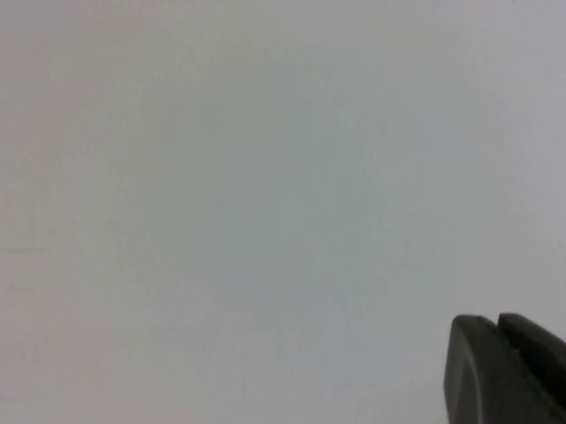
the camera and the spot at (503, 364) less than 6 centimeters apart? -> No
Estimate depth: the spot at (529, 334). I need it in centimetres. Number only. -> 10.3
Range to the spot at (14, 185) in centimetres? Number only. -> 39.2
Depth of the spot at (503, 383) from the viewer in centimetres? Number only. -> 8.5
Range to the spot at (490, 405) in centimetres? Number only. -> 8.0
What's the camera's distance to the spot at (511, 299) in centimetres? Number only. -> 40.5
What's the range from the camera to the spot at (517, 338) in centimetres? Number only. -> 10.1
